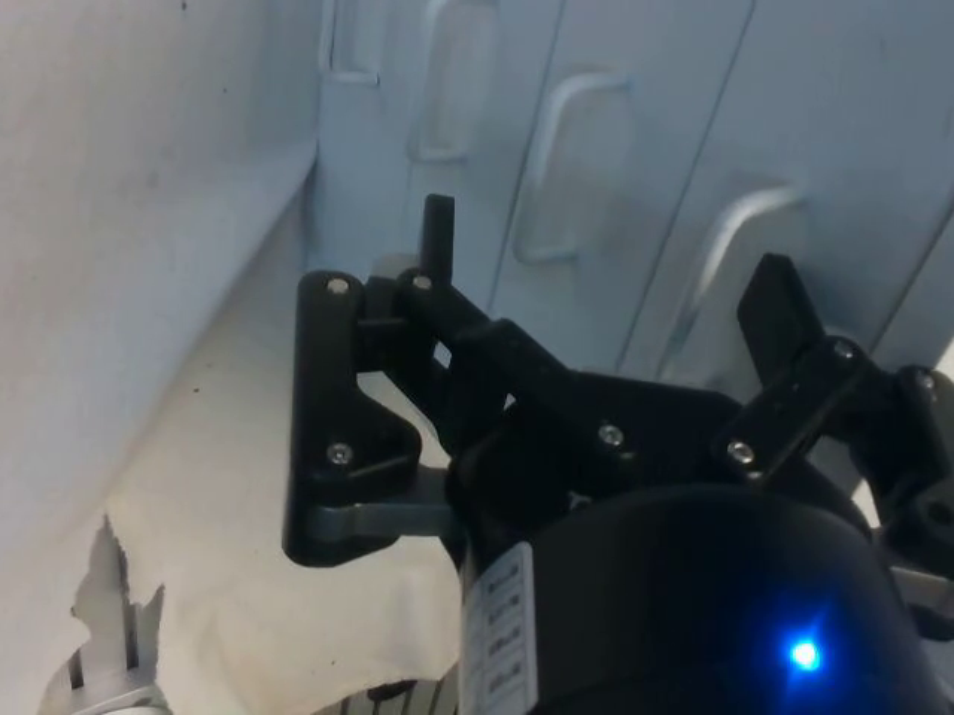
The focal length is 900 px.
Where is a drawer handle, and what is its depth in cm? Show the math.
Pixel: (458, 52)
Endpoints: (420, 76), (488, 85)
Size in pixels = sqrt((488 - 420)^2 + (85 - 76)^2) = 69 px
Real size: about 2.6 cm
Distance from the camera = focal length * real size / size in pixels = 900 * 2.6 / 69 = 33.9 cm
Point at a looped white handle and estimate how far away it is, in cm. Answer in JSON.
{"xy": [346, 75], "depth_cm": 41.1}
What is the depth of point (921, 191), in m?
0.210
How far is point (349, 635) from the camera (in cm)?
82.7
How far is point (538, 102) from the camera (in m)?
0.322
